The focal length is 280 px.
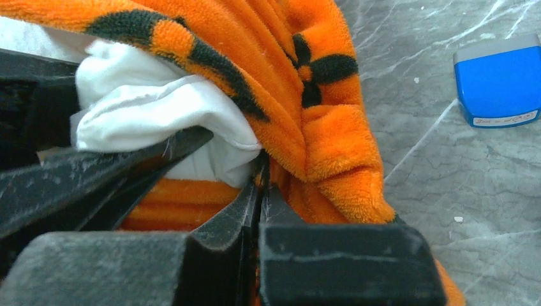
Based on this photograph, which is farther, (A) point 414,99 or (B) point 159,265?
(A) point 414,99

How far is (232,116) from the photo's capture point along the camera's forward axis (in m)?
0.107

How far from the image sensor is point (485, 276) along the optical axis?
14.7 cm

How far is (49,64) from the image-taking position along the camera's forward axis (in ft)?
0.317

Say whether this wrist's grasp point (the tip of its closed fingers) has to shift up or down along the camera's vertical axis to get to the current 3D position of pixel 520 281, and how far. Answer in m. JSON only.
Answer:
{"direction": "down", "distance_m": 0.047}

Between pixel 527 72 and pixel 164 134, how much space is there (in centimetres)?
19.8

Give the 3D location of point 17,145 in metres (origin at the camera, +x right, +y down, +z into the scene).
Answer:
(-0.104, -0.003, 0.110)

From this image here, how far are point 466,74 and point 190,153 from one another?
174 mm

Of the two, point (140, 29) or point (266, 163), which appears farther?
point (266, 163)

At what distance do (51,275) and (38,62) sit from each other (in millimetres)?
96

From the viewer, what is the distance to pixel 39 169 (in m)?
0.081

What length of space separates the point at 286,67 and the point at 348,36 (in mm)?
37

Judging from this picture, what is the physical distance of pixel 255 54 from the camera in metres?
0.124

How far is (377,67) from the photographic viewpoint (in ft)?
0.779

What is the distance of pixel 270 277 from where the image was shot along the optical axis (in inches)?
1.18

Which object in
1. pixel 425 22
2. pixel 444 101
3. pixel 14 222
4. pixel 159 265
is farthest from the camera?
pixel 425 22

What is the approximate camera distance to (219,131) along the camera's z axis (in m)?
0.109

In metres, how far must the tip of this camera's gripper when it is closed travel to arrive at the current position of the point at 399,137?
0.114

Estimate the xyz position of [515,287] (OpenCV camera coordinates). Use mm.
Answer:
(122, 69, 139)

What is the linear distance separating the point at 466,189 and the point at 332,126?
0.345 feet

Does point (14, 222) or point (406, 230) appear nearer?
point (406, 230)

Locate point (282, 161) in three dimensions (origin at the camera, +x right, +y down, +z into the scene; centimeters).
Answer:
(0.3, 0.4, 12.3)

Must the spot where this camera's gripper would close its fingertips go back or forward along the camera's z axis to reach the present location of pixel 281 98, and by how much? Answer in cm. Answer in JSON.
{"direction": "back", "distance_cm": 1.9}

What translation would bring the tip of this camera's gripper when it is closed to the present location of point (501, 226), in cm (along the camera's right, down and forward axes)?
(13.1, 2.3, 0.3)

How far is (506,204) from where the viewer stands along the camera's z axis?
0.154 metres

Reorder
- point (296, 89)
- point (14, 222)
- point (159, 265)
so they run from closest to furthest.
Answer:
point (159, 265) → point (14, 222) → point (296, 89)
